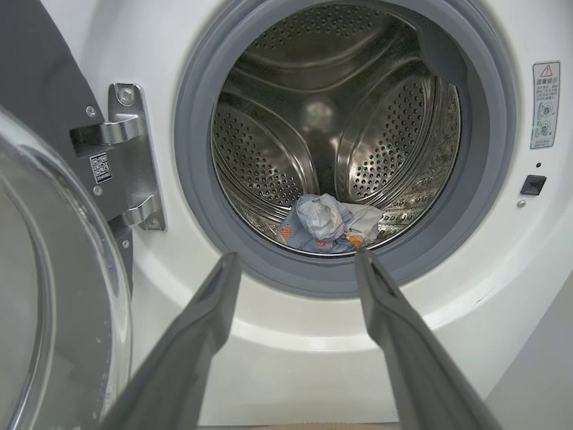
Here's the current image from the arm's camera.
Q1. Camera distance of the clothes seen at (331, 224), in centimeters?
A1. 42.2 cm

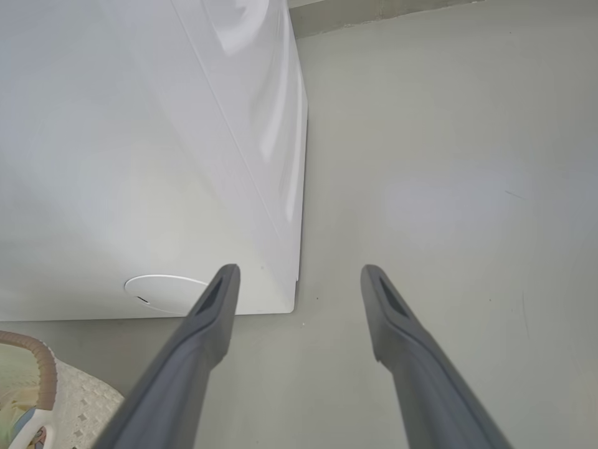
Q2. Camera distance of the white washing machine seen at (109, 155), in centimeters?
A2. 15.0 cm

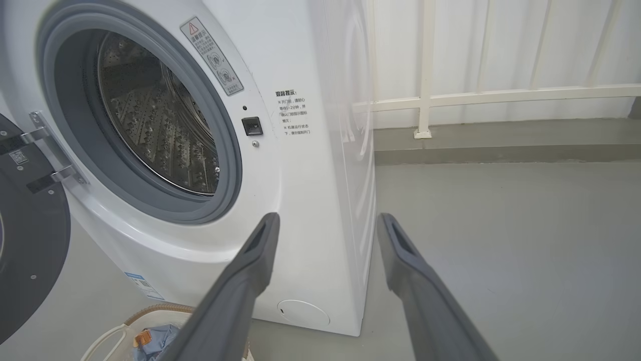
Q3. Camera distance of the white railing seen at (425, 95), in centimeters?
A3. 90.5 cm

